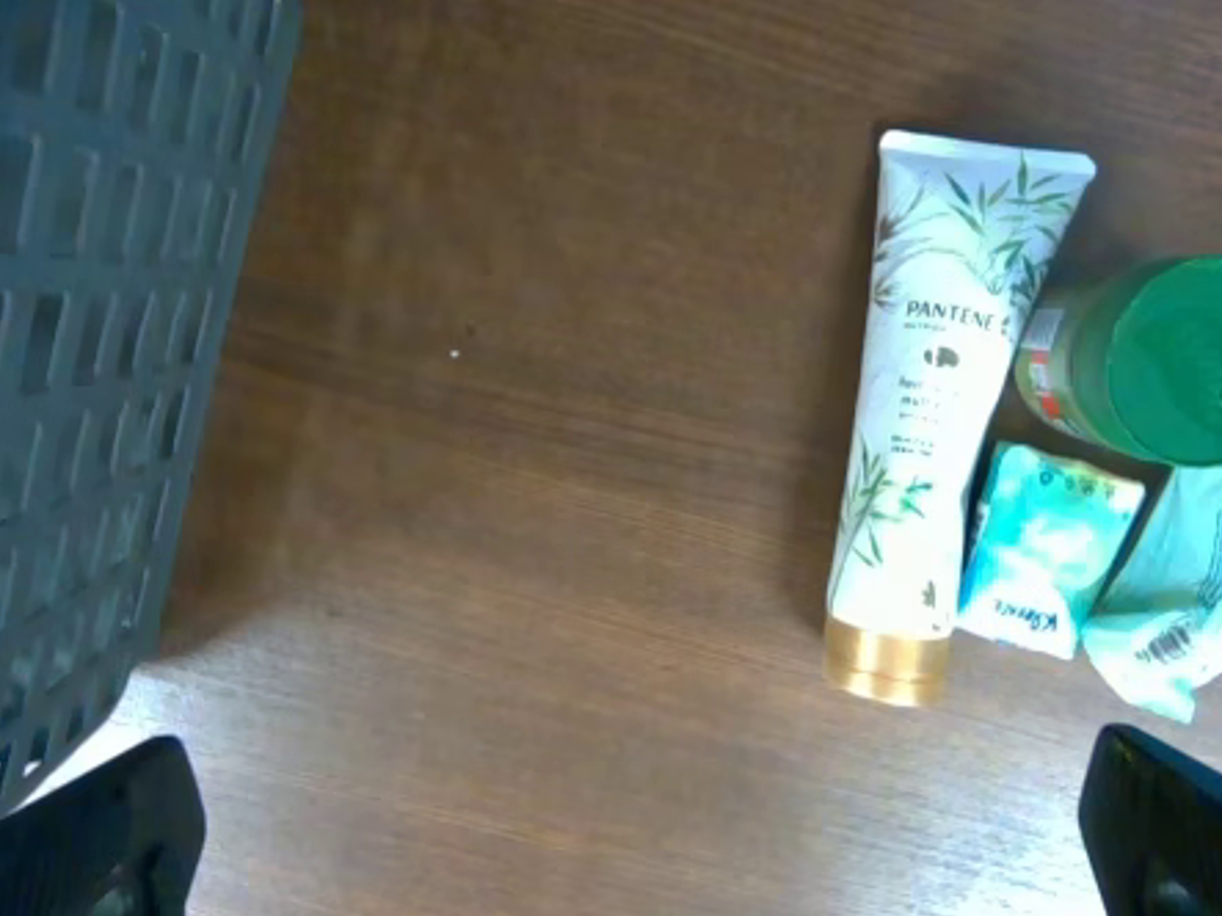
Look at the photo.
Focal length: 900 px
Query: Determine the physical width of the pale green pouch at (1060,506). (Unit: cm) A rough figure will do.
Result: It's about 5cm across.
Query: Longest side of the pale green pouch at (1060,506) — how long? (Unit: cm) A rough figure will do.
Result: My estimate is 7cm.
